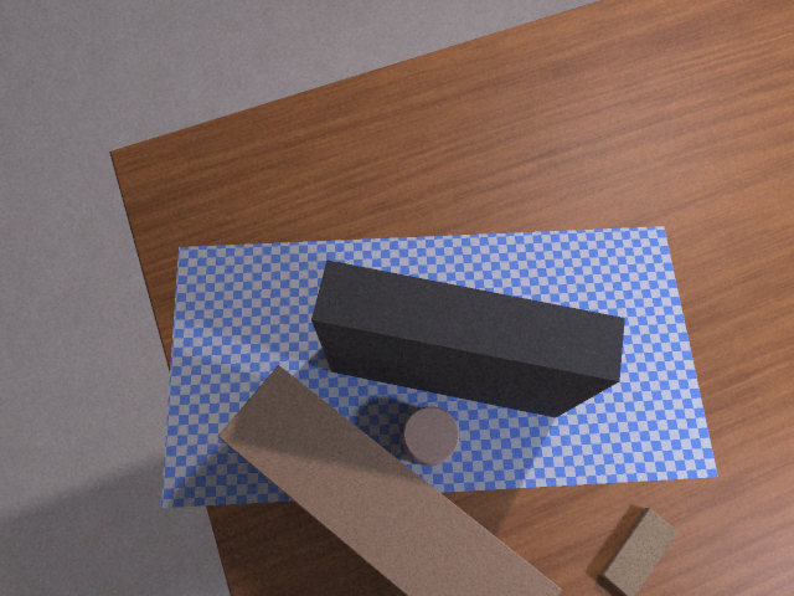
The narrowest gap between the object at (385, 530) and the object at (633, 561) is 5.4cm.
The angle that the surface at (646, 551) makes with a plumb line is 90 deg.
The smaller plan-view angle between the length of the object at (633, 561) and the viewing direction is 39 deg.
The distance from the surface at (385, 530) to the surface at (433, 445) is 9.6cm.
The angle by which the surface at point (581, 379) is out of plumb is 1 deg.
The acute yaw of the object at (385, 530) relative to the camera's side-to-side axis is 37 deg.
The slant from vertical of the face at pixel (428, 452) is 90 deg.
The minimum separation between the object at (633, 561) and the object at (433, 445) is 15.3cm.
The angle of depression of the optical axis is 71 deg.
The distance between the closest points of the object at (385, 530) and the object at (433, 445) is 1.3cm.
